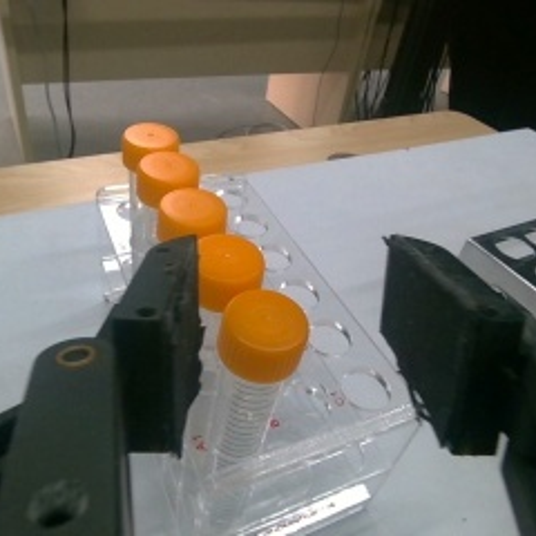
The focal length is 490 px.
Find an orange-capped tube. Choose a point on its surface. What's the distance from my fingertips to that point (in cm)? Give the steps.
Where the fingertips would meet: at (285, 276), depth ~ 11.2 cm
Orange-capped tube: at (193, 208), depth ~ 14.3 cm
Ahead = object depth - fingertip depth = 14.3 - 11.2 = 3.1 cm
Right of the fingertips ~ -2.4 cm
Down from the fingertips ~ -1.9 cm
Total distance = sqrt(ahead**2 + right**2 + down**2) = sqrt(3.1**2 + (-2.4)**2 + (-1.9)**2) = 4.4 cm
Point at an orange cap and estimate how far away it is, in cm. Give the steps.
Pixel: (264, 324)
Edges: (251, 381), (274, 292)
Size in pixels = sqrt((274 - 251)**2 + (381 - 292)**2) = 92 px
True size ~ 1.8 cm
Distance = focal length * true size / size in pixels = 490 * 1.8 / 92 = 9.6 cm
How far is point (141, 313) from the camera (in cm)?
7.8
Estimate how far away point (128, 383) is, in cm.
7.7
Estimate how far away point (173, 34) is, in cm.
142.4
